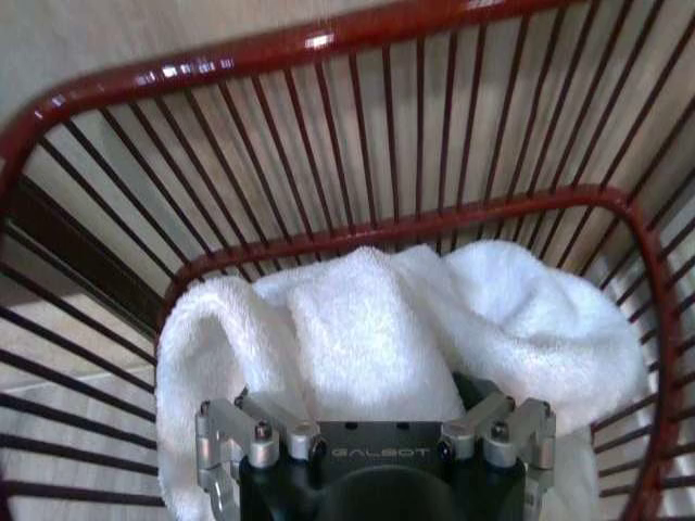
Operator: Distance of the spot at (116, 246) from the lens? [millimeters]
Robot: ~302 mm
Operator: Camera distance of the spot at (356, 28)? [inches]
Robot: ~7.1 in
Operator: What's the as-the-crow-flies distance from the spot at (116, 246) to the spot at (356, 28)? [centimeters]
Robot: ~25.1 cm
